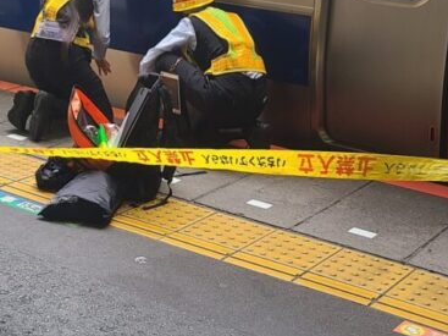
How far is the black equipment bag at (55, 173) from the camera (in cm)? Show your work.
Edge pixels: (38, 190), (75, 160)
Real size: about 26.2 cm
Size in pixels = sqrt((75 - 38)^2 + (190 - 160)^2) = 48 px
Focal length: about 990 px
Depth = focal length * real size / size in pixels = 990 * 26.2 / 48 = 540.4 cm
